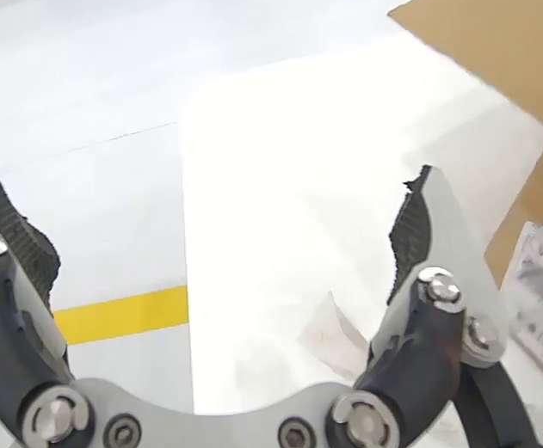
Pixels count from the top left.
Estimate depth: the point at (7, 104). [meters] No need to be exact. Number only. 1.52
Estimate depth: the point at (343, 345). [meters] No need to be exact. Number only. 0.32
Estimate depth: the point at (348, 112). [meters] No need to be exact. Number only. 0.43
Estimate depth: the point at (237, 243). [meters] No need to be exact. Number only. 0.37
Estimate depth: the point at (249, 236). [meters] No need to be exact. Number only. 0.37
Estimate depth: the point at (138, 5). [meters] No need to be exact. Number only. 1.78
